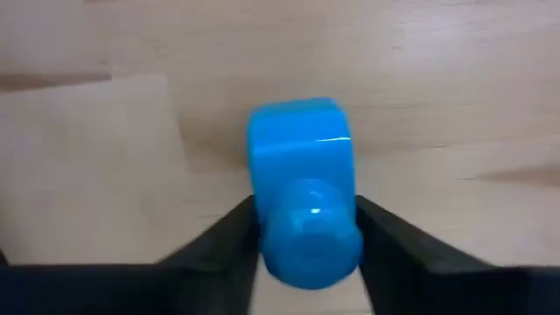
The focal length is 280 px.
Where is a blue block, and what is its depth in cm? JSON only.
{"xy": [301, 189], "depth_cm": 7.8}
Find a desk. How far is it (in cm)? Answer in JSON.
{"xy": [437, 87], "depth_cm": 11.7}
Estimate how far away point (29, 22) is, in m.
0.108
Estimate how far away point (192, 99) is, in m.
0.119
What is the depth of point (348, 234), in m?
0.072
